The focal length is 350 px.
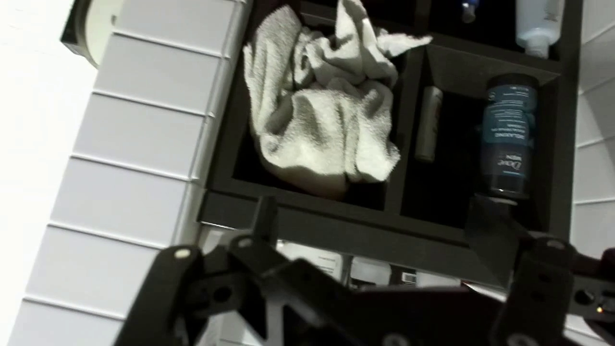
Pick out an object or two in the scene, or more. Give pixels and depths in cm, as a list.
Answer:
- can [507, 125]: 47.1 cm
- divider [407, 135]: 44.5 cm
- cloth [316, 125]: 41.8 cm
- shelf [345, 231]: 41.3 cm

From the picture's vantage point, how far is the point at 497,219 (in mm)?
137

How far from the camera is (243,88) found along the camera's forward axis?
427 mm

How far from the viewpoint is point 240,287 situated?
11.5 cm

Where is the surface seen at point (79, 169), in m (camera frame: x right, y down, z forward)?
(-0.241, -0.004, 0.372)

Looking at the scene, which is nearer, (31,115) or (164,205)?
(164,205)

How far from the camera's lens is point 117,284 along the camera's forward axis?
36.3 cm

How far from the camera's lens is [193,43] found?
402 millimetres

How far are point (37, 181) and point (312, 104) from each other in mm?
536

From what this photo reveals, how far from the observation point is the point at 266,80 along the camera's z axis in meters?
0.43

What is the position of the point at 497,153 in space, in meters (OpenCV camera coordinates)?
(0.253, -0.026, 0.471)

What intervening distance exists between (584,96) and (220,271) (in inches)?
20.35

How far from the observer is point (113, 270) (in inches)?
14.36

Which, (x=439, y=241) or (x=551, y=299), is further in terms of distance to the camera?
(x=439, y=241)

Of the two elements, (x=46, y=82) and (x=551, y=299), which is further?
(x=46, y=82)

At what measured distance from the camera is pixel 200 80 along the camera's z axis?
39.6 centimetres

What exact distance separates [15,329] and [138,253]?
0.456ft

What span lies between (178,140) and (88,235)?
135mm
